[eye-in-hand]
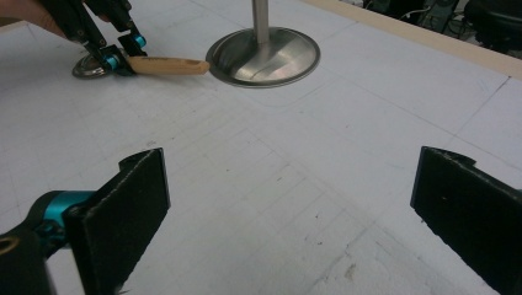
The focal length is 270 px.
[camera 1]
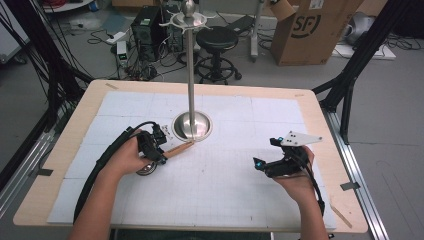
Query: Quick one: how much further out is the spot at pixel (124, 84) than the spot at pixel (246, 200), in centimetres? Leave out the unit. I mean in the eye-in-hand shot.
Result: 11.3
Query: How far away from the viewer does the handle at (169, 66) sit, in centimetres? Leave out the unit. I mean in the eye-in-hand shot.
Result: 30.3
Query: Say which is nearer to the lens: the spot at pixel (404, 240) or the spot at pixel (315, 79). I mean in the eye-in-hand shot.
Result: spot at pixel (404, 240)
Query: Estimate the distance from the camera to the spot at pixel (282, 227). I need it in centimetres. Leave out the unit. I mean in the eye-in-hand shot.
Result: 19.1
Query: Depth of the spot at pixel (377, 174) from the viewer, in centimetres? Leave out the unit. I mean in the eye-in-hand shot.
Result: 21.7
